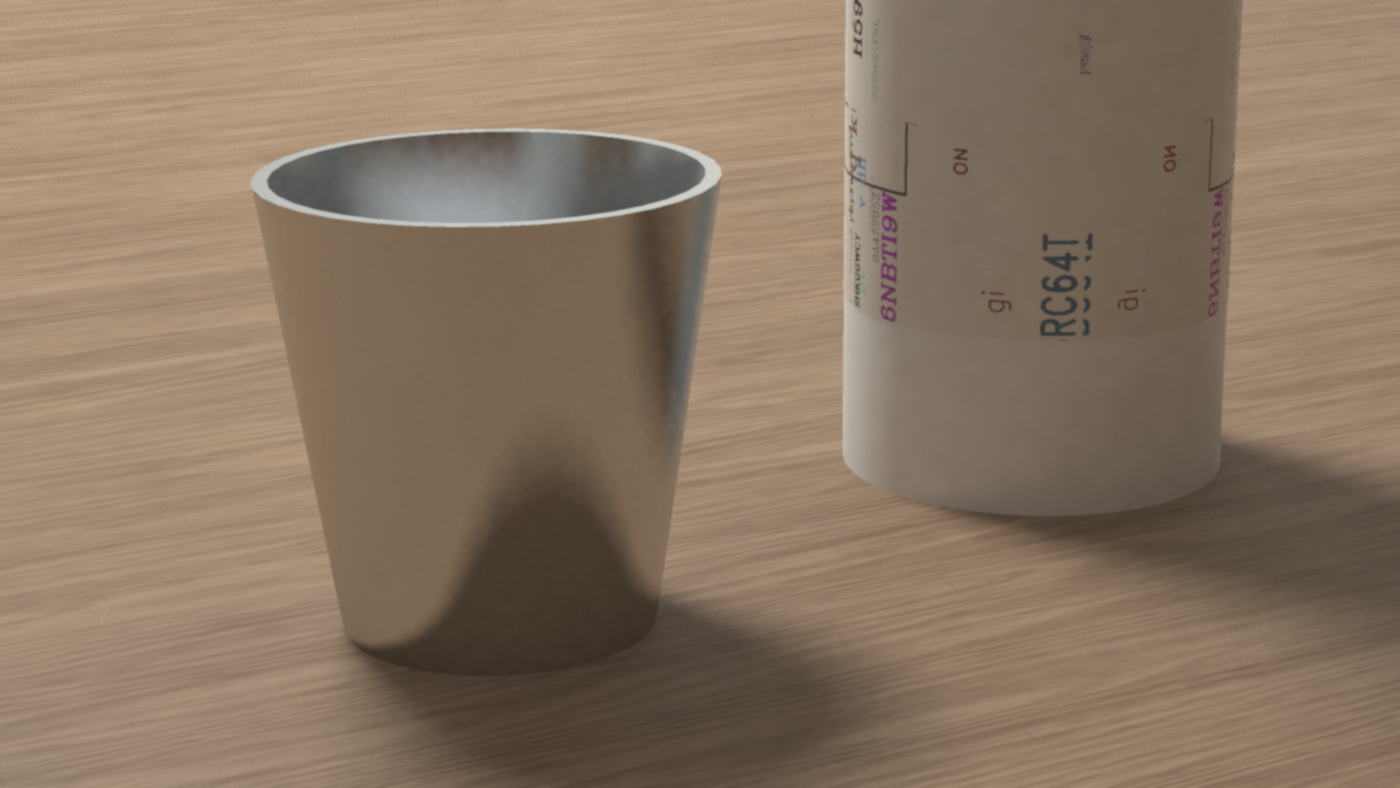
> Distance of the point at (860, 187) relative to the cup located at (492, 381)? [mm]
148 millimetres
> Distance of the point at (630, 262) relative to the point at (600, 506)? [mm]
48 millimetres
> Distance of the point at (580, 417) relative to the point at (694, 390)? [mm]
202 millimetres
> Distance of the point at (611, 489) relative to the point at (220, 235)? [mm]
389 millimetres
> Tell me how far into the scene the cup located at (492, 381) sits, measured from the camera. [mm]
504 millimetres
